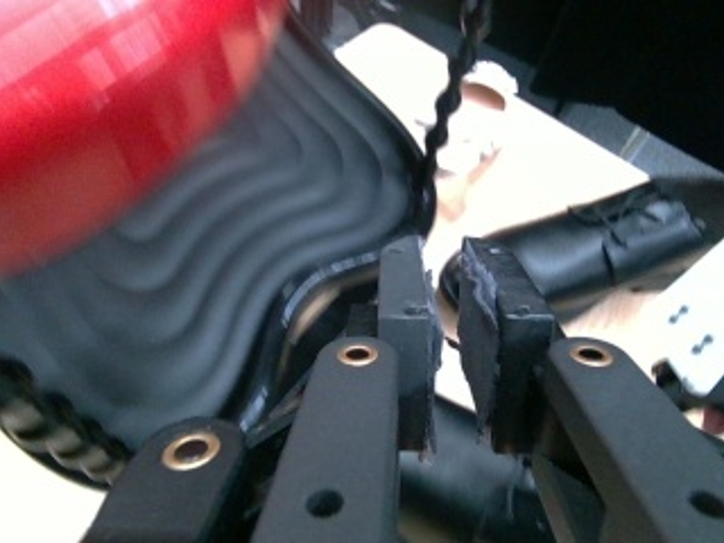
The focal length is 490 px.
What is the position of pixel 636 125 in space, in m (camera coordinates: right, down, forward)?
(0.789, -0.420, 1.354)

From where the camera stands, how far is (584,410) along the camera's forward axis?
6.0 cm

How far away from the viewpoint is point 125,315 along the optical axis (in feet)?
0.771

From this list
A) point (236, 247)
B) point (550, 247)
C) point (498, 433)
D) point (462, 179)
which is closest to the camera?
point (498, 433)

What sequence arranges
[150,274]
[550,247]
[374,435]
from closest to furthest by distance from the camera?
1. [374,435]
2. [150,274]
3. [550,247]

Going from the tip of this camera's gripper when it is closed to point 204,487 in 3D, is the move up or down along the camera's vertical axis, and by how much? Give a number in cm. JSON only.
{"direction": "down", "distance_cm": 2.1}

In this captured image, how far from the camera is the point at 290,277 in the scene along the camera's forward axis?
0.296 meters

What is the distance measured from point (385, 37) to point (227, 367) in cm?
51.2

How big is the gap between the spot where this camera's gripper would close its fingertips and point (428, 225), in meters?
0.232

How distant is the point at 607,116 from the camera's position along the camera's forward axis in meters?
1.427

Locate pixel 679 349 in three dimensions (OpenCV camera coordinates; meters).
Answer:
(0.147, 0.036, 0.216)

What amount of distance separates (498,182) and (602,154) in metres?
0.148

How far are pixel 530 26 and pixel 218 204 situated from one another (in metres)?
1.324

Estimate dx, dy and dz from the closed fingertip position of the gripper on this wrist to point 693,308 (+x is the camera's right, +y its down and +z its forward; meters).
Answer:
(0.135, 0.015, 0.104)

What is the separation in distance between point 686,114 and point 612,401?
59.66 inches

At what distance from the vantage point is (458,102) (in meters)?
0.299

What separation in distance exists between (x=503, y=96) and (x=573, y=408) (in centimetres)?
51.5

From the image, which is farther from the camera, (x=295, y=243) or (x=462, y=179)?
(x=462, y=179)

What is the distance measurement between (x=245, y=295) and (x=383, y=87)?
377 mm

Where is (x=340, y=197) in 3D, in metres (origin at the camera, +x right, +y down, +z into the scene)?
(-0.014, -0.049, 0.332)

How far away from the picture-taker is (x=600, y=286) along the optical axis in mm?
395

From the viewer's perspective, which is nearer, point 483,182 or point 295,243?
point 295,243

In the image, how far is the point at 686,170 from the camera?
139.3 centimetres

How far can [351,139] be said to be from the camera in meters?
0.341

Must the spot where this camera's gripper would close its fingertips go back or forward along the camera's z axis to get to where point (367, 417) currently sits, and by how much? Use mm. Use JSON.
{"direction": "back", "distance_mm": 49}

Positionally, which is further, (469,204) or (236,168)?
(469,204)

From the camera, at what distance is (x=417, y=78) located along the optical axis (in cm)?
58.2
